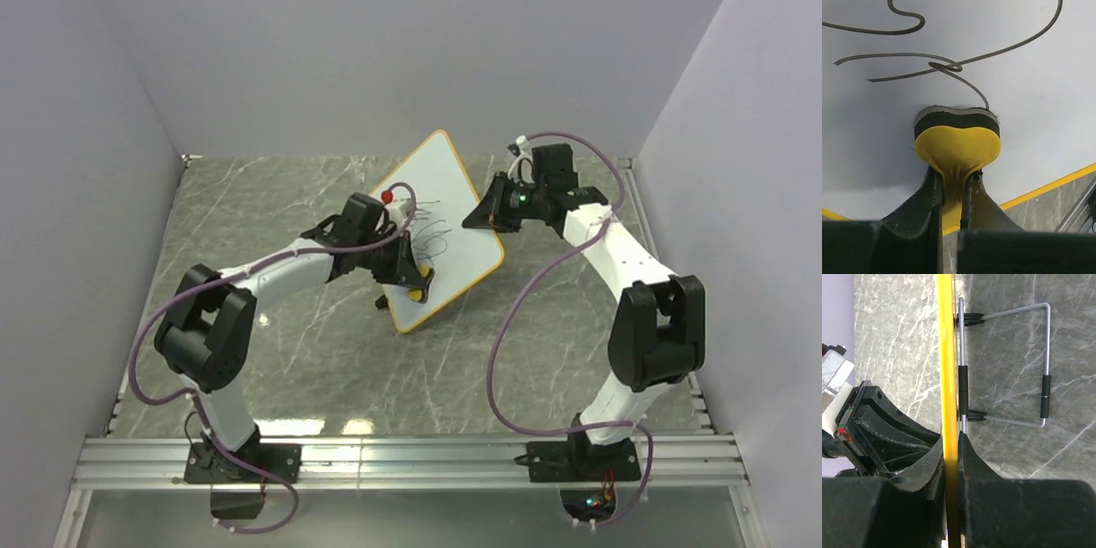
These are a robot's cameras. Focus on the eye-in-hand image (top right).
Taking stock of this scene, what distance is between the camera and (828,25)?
0.332 feet

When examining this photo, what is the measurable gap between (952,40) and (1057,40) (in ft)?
0.133

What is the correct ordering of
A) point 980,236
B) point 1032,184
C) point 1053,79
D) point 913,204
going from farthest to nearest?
point 1032,184 > point 1053,79 > point 913,204 > point 980,236

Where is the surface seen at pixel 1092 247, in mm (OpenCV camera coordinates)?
(15, 12, 30)

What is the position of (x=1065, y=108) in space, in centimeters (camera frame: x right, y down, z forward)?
(4.9, -1.3, 12.9)

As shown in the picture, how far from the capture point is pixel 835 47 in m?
0.106

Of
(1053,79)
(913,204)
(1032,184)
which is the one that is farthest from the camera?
(1032,184)

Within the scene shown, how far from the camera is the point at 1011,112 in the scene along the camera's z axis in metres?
0.130

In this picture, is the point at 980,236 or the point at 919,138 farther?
the point at 919,138

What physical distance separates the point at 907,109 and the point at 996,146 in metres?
0.042

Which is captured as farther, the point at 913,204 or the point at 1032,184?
the point at 1032,184

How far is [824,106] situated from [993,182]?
0.307ft

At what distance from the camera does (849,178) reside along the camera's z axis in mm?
152

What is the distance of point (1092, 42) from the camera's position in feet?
0.357

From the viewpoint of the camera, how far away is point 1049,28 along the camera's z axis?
105mm

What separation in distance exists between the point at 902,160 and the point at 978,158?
0.043 m

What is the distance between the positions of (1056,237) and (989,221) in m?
0.048

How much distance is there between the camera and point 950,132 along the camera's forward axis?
0.395 feet

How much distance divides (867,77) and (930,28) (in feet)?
0.106

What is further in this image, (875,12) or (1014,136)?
(1014,136)

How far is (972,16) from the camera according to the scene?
10.1 centimetres

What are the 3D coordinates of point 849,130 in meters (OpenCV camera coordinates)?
(-0.050, -0.003, 0.131)

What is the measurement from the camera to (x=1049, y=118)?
13.3 cm
